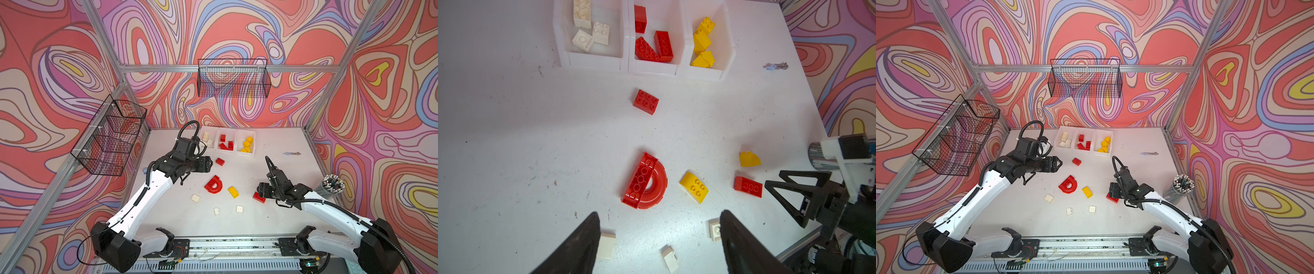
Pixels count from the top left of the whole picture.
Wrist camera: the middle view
<question>How far must the fingertips go to be at the long red brick at [748, 187]?</question>
<answer>Approximately 34.9 cm.</answer>
